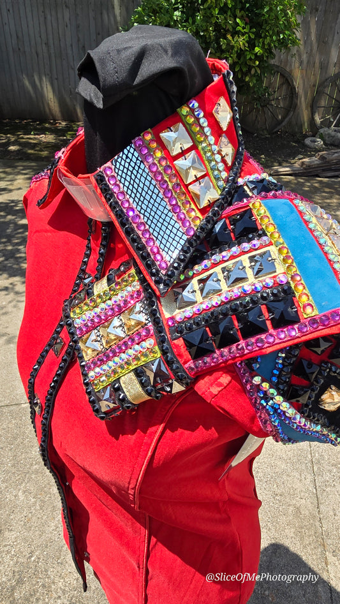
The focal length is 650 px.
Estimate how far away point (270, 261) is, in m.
0.69
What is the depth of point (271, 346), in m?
0.68
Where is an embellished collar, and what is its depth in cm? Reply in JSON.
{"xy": [169, 180], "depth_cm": 73.5}
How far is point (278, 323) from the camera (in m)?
0.68
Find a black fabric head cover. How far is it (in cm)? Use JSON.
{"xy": [136, 85], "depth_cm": 72.1}
